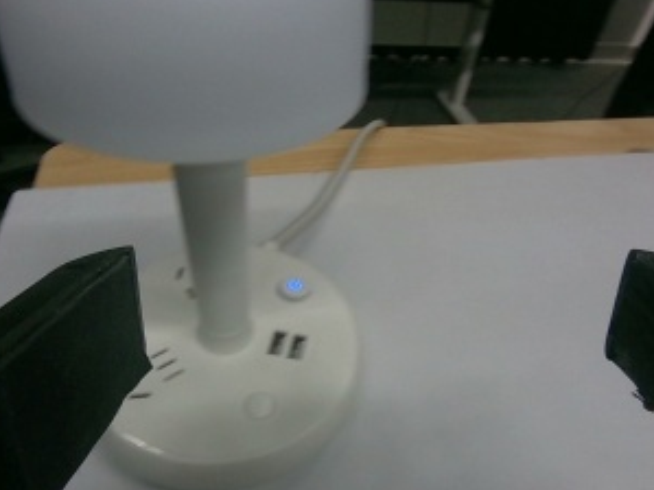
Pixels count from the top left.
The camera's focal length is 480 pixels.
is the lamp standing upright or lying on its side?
the lamp is standing upright.
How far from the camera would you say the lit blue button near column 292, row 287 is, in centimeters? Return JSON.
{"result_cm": 22.8}
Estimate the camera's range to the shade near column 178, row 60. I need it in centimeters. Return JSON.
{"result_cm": 9.2}
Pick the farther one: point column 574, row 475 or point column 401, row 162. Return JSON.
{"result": "point column 401, row 162"}
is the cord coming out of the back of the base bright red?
no, it's white
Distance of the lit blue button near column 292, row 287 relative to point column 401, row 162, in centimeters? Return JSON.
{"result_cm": 22.2}
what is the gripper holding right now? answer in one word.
nothing
